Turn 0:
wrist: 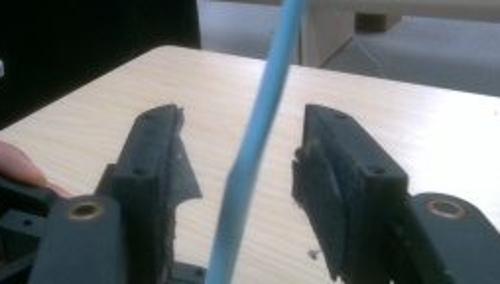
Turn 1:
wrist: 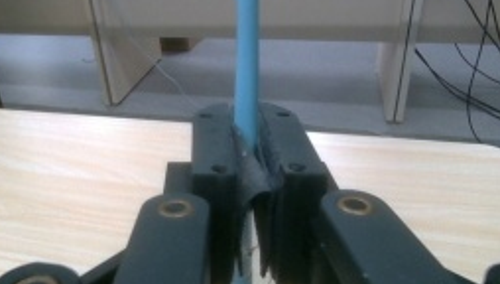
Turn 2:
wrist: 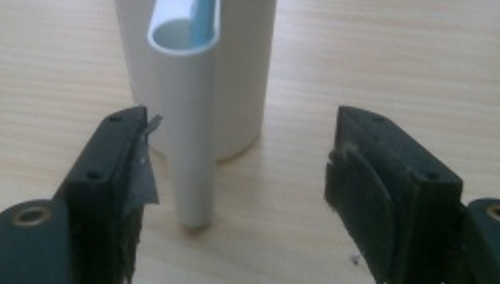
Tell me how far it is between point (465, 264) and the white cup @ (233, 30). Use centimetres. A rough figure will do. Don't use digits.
twelve centimetres
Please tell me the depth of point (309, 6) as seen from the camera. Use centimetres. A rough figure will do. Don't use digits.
thirty-six centimetres
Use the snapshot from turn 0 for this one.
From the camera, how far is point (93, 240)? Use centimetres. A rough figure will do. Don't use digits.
six centimetres
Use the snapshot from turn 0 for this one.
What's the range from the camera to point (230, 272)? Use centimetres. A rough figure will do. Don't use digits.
thirteen centimetres
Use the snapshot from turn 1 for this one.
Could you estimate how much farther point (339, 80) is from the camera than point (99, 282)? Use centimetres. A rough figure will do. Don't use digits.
one hundred ninety-nine centimetres
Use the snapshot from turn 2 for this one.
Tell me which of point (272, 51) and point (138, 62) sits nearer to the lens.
point (138, 62)
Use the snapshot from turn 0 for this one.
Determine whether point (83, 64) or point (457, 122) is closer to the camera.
point (457, 122)
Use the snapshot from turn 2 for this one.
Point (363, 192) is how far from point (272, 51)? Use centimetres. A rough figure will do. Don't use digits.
twenty-three centimetres
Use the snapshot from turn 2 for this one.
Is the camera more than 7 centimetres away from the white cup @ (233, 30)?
yes
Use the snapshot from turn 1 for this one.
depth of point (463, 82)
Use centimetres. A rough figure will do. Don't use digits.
one hundred ninety-five centimetres
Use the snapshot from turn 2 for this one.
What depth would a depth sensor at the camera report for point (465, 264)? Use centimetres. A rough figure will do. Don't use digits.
seven centimetres
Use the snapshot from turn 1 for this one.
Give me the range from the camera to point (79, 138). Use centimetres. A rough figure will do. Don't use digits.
forty-eight centimetres
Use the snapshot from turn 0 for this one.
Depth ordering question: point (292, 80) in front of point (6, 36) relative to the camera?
yes
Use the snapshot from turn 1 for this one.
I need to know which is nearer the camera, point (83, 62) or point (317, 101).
point (317, 101)
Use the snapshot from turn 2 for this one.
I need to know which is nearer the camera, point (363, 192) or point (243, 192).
point (363, 192)
